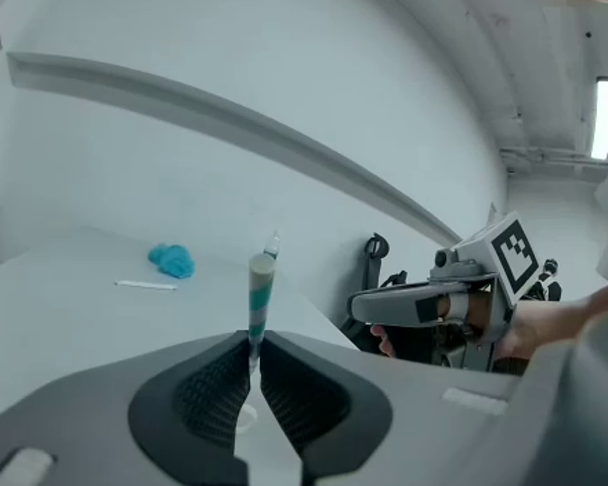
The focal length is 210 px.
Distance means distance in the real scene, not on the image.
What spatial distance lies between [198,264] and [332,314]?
1.161m

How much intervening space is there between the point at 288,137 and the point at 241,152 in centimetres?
27.7

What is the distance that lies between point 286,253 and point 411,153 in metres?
1.145

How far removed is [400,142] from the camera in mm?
1348

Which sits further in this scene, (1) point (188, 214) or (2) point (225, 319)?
(1) point (188, 214)

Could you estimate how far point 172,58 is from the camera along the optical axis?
0.591 metres

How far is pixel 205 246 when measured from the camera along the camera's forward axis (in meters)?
1.006

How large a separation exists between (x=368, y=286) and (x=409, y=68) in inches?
63.48

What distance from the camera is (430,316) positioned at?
17.4 centimetres

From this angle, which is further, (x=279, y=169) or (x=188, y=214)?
(x=279, y=169)

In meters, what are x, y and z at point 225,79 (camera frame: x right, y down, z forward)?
(-0.310, -0.739, 0.735)

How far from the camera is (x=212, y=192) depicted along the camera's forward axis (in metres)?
0.960

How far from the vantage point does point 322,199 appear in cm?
130.3

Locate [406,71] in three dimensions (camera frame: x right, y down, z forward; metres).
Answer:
(0.831, -1.233, 1.262)

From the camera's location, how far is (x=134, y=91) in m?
0.639

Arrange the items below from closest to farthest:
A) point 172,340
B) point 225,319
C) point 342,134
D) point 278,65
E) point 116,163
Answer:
point 172,340 < point 225,319 < point 116,163 < point 278,65 < point 342,134

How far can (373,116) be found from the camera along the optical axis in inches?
46.76
